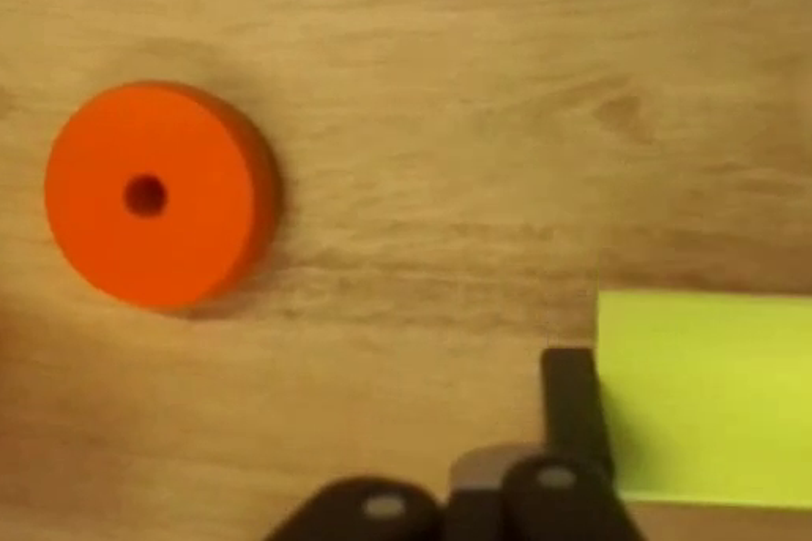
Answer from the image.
Would you mind estimating how wide the orange disc located at [158, 185] is, in mm? Digits only. -> 38
How much distance separates the camera from the orange disc located at [158, 185], in mm? Digits only. -> 190
